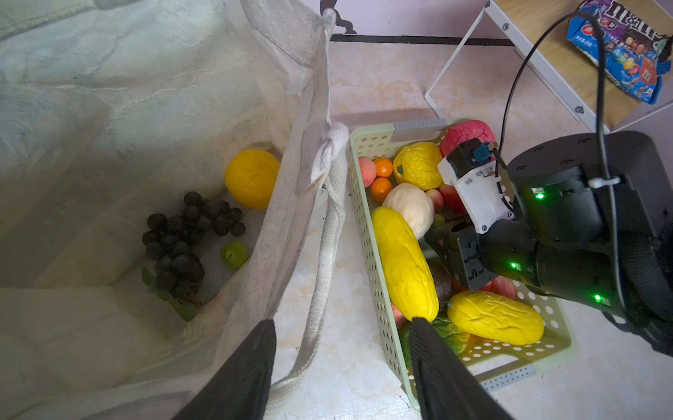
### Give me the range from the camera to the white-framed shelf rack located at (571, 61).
28.1 centimetres

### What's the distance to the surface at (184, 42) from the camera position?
18.4 centimetres

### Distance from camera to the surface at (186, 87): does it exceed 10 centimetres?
Yes

